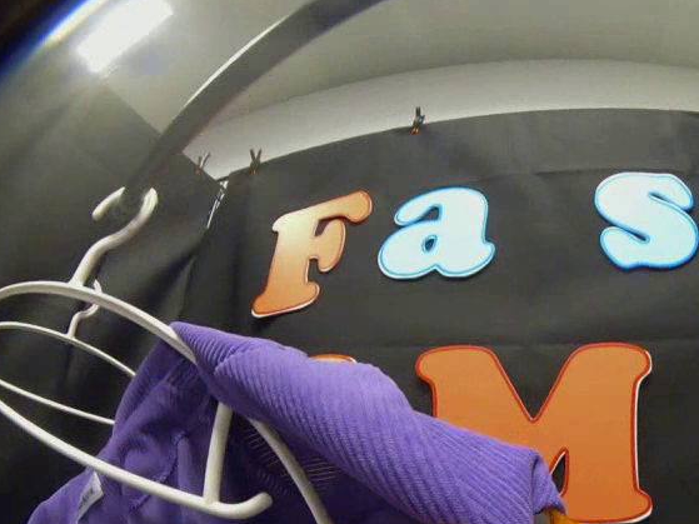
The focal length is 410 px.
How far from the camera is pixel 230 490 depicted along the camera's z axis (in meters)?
0.18

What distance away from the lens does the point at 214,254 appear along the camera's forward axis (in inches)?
49.52

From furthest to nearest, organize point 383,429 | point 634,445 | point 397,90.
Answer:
1. point 397,90
2. point 634,445
3. point 383,429

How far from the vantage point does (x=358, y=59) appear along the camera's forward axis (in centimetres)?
189.8

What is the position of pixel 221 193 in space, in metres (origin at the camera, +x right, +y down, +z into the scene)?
(-0.500, -0.300, 1.461)

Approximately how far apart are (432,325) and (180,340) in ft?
1.97

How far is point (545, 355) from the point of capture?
58.0 cm

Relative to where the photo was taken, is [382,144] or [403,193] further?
[382,144]

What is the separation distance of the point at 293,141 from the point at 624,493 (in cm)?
185.4

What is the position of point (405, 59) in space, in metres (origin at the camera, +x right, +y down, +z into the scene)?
(0.164, -1.187, 1.845)

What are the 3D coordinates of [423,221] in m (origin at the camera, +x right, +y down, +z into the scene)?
(0.162, -0.103, 0.898)

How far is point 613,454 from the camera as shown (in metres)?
0.43

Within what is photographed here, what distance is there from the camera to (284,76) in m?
2.06

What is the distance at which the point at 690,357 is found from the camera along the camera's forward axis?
17.49 inches

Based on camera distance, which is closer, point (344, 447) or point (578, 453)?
point (344, 447)

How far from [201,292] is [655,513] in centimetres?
125.9

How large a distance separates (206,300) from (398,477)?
1132mm

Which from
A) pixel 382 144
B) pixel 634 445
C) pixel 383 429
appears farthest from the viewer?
pixel 382 144

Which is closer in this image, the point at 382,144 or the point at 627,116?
the point at 627,116

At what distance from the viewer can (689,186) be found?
613 millimetres

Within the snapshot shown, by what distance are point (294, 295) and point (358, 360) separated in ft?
0.90

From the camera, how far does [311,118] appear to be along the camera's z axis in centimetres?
187.5

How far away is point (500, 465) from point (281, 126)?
2.10 metres
